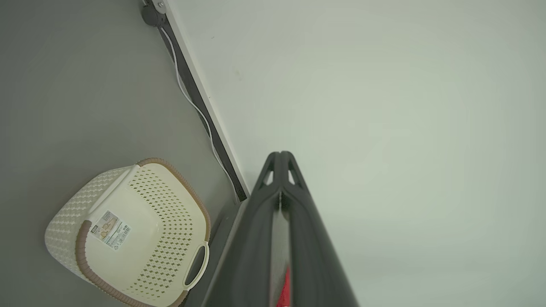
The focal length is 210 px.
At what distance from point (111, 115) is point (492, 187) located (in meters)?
0.911

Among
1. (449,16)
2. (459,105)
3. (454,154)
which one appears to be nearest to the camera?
(449,16)

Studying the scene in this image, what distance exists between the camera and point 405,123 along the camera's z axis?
467 mm

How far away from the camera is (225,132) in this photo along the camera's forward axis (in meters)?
0.619

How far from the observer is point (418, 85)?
42.9 cm

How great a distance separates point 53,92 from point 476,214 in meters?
1.001

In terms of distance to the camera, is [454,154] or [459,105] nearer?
[459,105]

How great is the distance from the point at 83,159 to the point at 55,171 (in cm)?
4.1

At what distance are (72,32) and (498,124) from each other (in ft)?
2.810

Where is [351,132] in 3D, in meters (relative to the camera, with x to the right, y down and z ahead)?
(0.195, -0.037, 0.507)

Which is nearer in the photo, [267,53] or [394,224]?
[267,53]

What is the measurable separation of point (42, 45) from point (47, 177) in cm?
19.4

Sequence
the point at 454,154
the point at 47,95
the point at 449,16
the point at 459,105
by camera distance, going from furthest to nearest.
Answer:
1. the point at 454,154
2. the point at 459,105
3. the point at 449,16
4. the point at 47,95

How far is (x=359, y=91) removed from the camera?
0.464m

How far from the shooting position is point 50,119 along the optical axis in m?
0.296

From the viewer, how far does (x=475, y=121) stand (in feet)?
1.443

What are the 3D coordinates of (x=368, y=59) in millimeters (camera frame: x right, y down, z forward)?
(204, -185, 434)

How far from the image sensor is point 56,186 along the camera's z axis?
0.962ft

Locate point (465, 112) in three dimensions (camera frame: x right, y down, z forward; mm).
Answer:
(419, -77, 433)

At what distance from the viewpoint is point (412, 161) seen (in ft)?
1.715

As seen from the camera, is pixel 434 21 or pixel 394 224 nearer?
pixel 434 21

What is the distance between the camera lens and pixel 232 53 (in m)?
0.507

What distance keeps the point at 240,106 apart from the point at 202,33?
0.652ft
